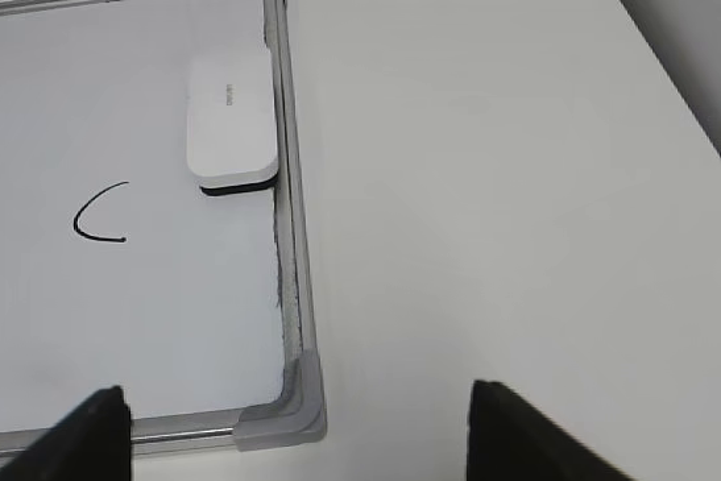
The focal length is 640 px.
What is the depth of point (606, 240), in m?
0.375
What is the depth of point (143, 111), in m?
0.488
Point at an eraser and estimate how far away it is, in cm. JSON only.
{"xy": [230, 120], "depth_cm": 43.9}
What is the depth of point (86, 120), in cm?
48.9
